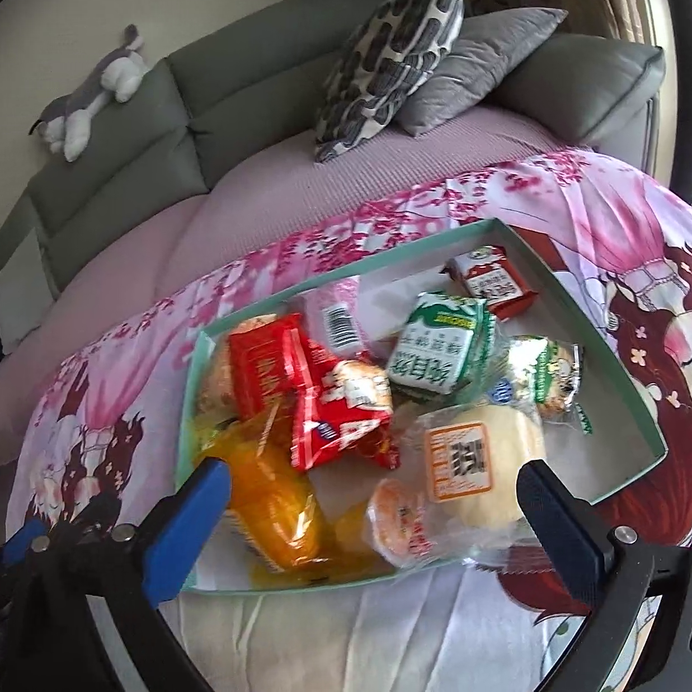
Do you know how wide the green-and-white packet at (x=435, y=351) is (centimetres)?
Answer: Around 5.2 centimetres.
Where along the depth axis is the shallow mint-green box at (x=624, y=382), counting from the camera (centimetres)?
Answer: Around 15.8 centimetres.
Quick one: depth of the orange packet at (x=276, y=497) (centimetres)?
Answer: Around 15.4 centimetres.
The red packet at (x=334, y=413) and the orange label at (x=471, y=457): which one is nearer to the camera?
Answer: The orange label.
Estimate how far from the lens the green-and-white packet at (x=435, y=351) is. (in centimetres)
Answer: Around 18.4 centimetres.
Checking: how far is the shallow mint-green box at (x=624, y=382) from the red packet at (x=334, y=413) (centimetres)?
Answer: Around 16.2 centimetres.
